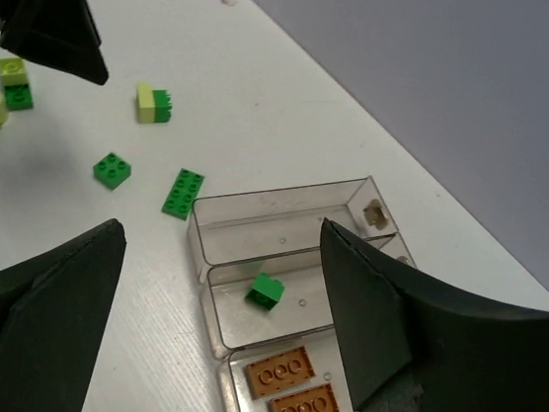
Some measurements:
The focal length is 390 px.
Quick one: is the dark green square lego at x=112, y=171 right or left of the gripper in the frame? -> left
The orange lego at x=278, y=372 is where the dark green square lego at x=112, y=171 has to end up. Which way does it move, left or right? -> right
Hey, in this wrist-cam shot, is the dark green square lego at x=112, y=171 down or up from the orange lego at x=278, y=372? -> up
